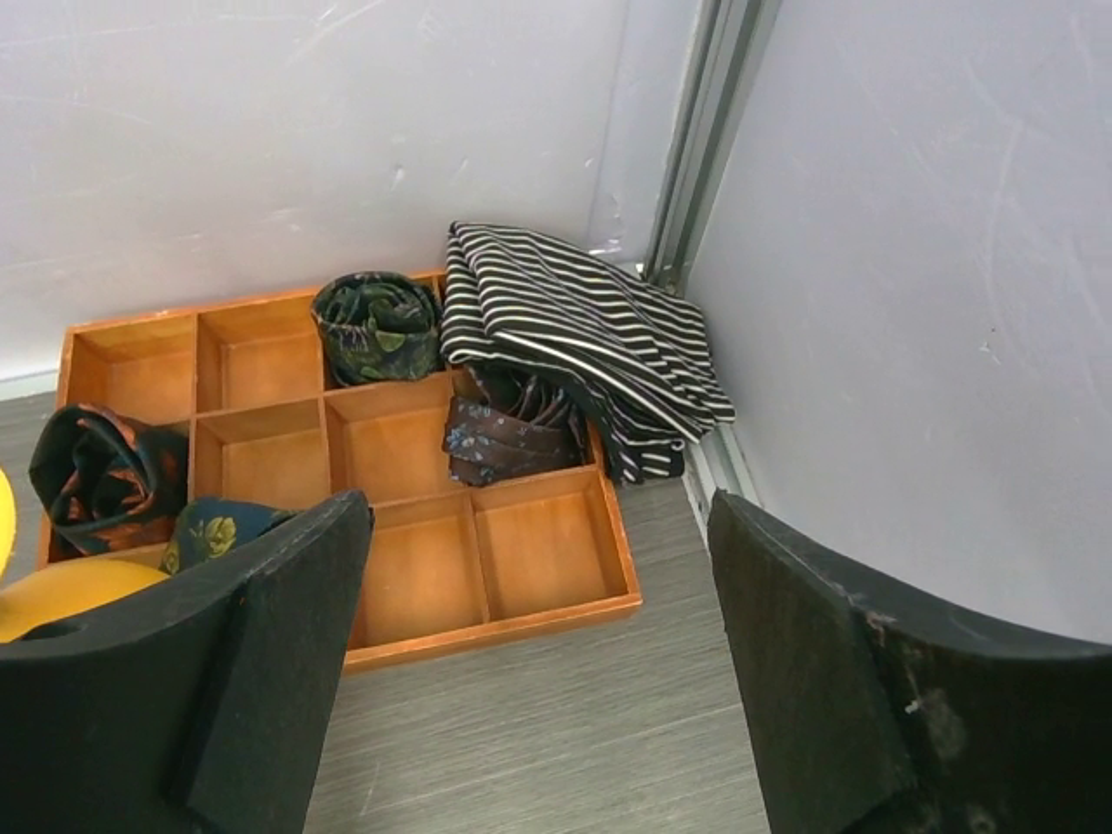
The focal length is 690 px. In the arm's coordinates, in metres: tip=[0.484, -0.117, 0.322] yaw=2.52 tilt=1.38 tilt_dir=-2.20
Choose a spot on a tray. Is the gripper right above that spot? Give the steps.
Tray: at (523, 556)
Where the gripper would land: (529, 692)
Error right in the image ≈ -0.004 m
Error up in the image ≈ 0.082 m
Image right, in the arm's axes = (cos(yaw), sin(yaw)) = (cos(2.52), sin(2.52)) = (-0.813, 0.582)
Image up, in the arm's axes = (-sin(yaw), cos(yaw)) = (-0.582, -0.813)
Move = error right × image right + error up × image up = -0.004 × (-0.813, 0.582) + 0.082 × (-0.582, -0.813) = (-0.044, -0.069) m
Goal = tip + move = (0.484, -0.117) + (-0.044, -0.069) = (0.440, -0.186) m
Length of the move = √((-0.044)² + (-0.069)²) = 0.082 m
Lined up (within 0.02 m)? 0.082 ≥ 0.02, so no
